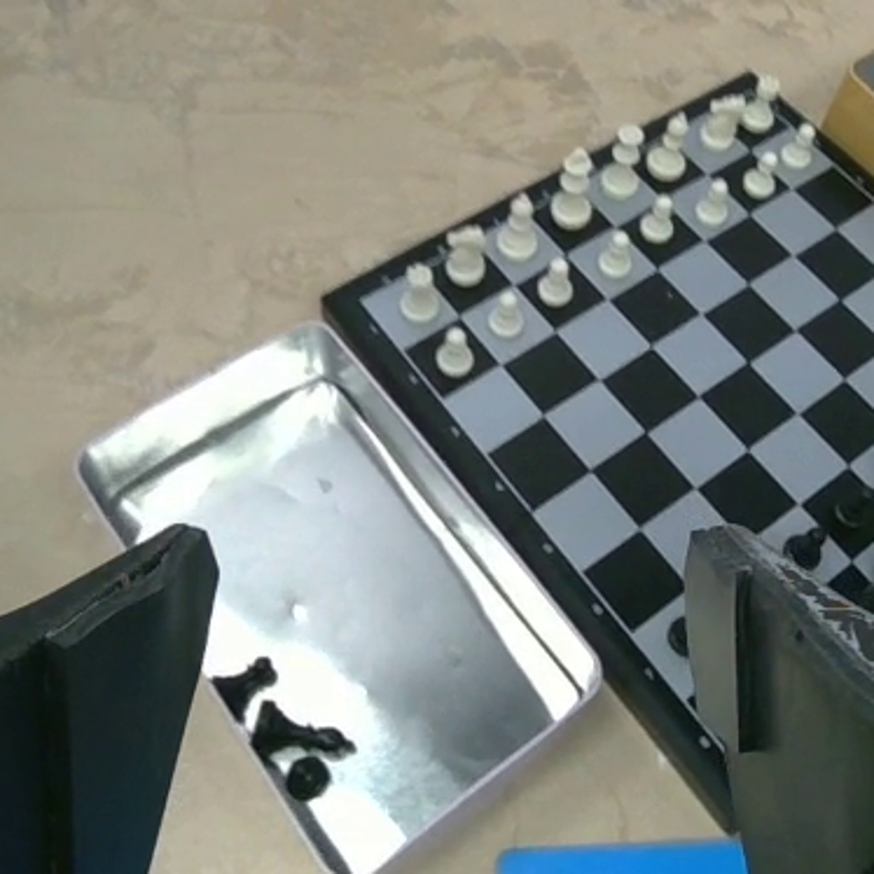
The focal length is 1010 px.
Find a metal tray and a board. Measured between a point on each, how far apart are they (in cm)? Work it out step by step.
Metal tray: at (379, 592), depth ≈ 40.8 cm
Board: at (702, 398), depth ≈ 45.0 cm
Offset in the image plane ≈ 15.9 cm
Depth offset = 45.0 − 40.8 = 4.2 cm
Straight-line distance = √(offset in the image plane² + depth offset²) = √(15.9² + 4.2²) = 16.4 cm
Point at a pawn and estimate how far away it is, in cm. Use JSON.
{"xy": [655, 227], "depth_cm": 49.3}
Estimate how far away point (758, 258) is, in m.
0.494
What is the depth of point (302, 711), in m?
0.382
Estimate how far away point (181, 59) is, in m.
0.557
